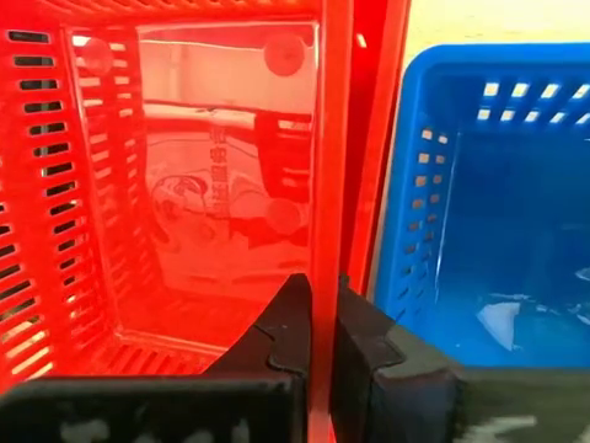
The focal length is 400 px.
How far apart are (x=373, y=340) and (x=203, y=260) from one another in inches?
5.15

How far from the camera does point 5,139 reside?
14.6 cm

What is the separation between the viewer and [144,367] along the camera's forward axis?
7.34 inches

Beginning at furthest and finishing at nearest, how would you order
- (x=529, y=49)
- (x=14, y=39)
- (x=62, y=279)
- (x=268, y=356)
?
(x=62, y=279), (x=14, y=39), (x=529, y=49), (x=268, y=356)

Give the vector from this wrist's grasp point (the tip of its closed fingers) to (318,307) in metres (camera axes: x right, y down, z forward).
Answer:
(0.000, -0.002, -0.030)

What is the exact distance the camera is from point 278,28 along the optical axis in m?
0.149

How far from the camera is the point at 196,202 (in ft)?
0.587

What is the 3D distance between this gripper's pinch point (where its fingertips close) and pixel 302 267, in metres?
0.070

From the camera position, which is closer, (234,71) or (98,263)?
(234,71)

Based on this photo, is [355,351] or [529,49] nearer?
[355,351]

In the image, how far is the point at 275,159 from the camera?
0.544 ft

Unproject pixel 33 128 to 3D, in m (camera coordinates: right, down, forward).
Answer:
(-0.107, -0.038, 0.156)

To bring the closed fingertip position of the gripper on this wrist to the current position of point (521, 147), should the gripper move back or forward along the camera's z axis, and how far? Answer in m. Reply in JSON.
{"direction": "forward", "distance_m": 0.035}

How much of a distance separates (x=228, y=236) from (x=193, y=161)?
0.121ft

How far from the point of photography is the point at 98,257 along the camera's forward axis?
0.189 metres

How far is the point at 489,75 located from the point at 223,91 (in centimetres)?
9.8

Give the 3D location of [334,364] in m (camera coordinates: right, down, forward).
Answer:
(0.008, 0.029, 0.082)

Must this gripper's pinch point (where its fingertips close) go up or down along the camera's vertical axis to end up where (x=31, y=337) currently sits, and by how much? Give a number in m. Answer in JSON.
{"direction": "down", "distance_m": 0.030}

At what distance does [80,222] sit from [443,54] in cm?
16.2

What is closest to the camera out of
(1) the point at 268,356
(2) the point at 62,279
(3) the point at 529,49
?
(1) the point at 268,356

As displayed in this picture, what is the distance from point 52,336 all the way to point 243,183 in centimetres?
10.8

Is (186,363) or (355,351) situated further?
(186,363)

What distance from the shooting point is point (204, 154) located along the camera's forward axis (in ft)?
0.561

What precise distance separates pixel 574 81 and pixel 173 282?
0.171m

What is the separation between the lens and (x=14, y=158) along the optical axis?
14.9 centimetres

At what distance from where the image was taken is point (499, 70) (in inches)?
4.04

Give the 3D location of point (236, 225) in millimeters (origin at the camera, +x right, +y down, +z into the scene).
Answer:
(-27, 2, 179)
